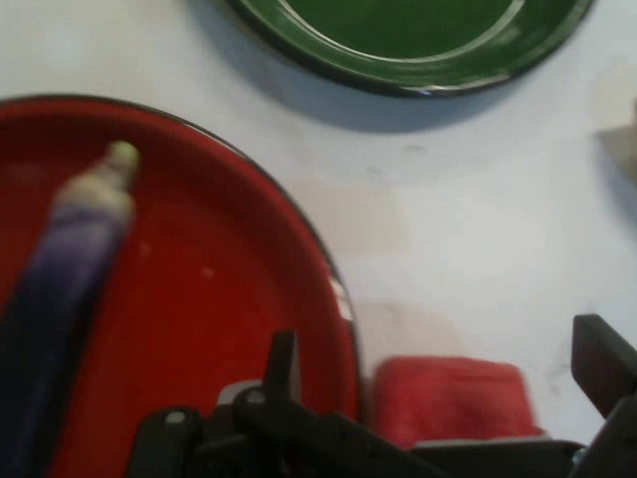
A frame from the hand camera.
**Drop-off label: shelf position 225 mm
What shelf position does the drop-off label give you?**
The label gives a shelf position of 225 mm.

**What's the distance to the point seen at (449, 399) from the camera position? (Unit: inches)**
~9.0 in.

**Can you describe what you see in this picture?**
A long purple aubergine lies on a dark-rimmed plate, with another plate and a small soft-looking block nearby on a pale surface, and the black parts of my gripper show at the bottom.

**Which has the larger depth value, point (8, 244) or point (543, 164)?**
Point (543, 164).

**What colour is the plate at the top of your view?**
Dark green

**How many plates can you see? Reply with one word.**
Two

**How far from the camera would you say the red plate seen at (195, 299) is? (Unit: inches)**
~11.1 in.

